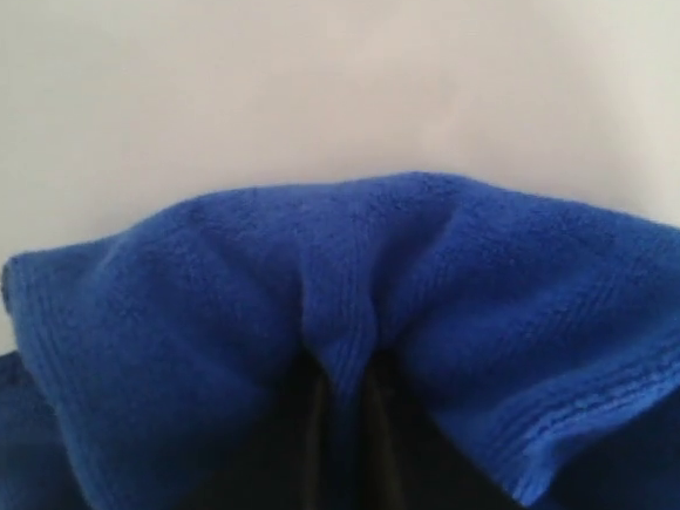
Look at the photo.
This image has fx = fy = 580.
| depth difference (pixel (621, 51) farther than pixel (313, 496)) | 5cm |
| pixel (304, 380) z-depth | 10cm |
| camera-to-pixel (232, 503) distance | 7cm |
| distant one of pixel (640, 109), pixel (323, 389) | pixel (640, 109) |
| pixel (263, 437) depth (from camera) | 8cm |
